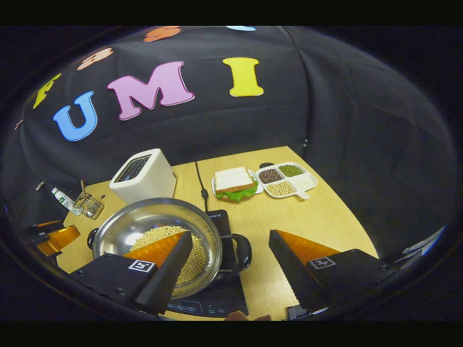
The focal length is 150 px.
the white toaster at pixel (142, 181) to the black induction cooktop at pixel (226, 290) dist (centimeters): 30.0
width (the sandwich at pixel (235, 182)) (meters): 0.106
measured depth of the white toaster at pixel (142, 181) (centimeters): 28.5
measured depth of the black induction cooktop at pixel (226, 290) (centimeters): 17.4
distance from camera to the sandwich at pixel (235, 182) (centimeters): 36.5
